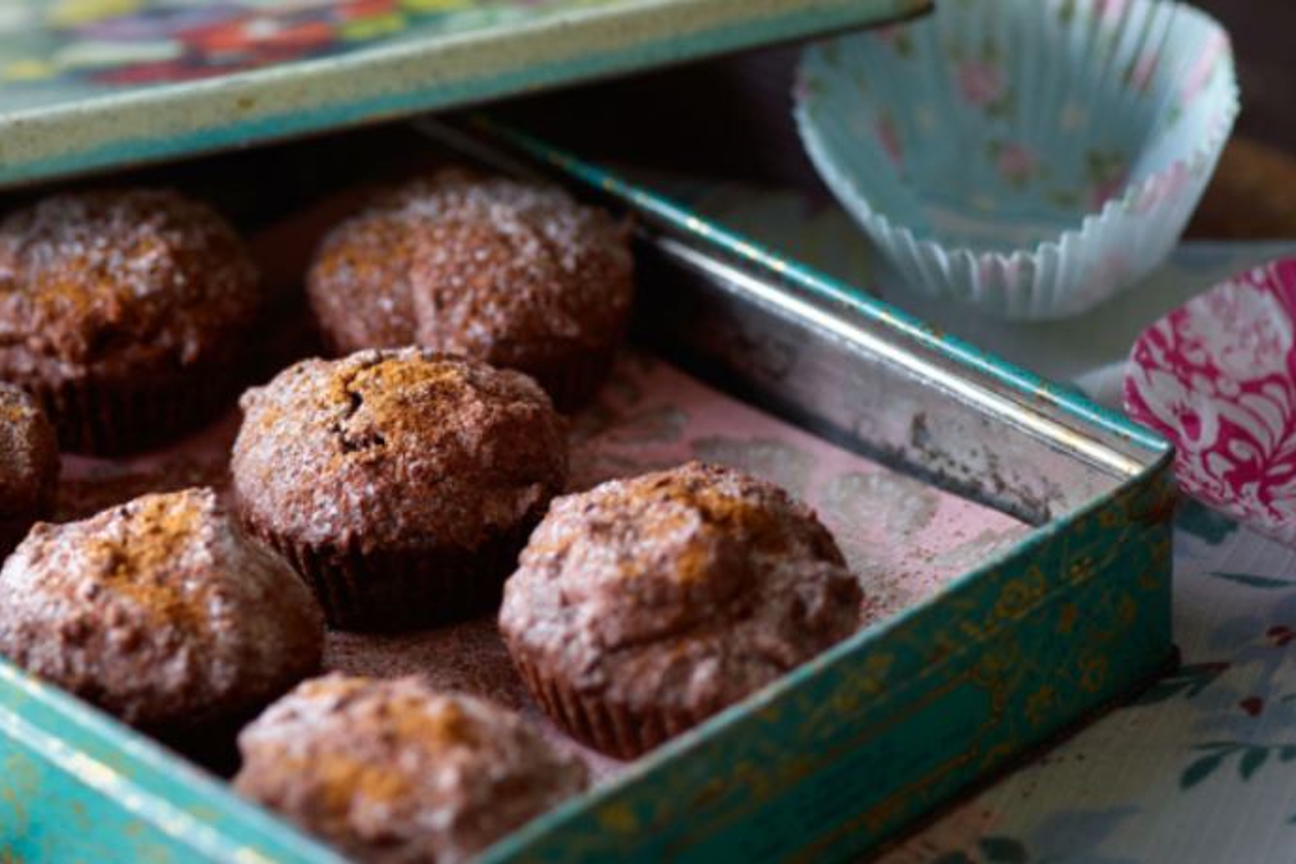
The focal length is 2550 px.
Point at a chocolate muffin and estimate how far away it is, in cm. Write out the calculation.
Pixel: (673, 603)
Endpoints: (509, 652), (835, 550)
Size in pixels = √((835 − 509)² + (652 − 550)²) = 342 px
True size ≈ 6.1 cm
Distance from the camera = focal length × true size ÷ size in pixels = 2550 × 6.1 ÷ 342 = 45.5 cm
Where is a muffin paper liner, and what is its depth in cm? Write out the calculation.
Pixel: (404, 578)
Endpoints: (255, 537), (515, 571)
Size in pixels = √((515 − 255)² + (571 − 537)²) = 262 px
True size ≈ 5.2 cm
Distance from the camera = focal length × true size ÷ size in pixels = 2550 × 5.2 ÷ 262 = 50.6 cm
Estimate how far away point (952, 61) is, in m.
0.656
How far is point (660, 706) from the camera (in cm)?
45.2
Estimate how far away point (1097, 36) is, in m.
0.634
